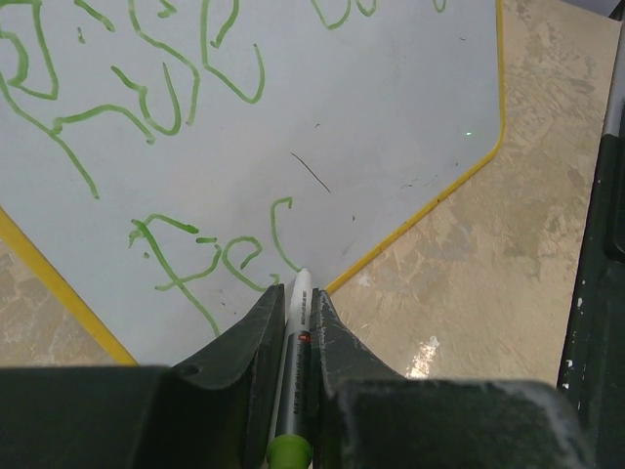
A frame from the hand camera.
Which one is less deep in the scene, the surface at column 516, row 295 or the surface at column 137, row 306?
The surface at column 137, row 306
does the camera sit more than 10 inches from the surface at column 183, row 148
No
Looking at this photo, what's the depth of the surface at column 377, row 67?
7.8 inches
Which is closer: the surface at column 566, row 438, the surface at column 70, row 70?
The surface at column 566, row 438
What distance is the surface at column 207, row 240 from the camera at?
6.5 inches
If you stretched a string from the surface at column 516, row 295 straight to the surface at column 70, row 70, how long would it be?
9.9 inches
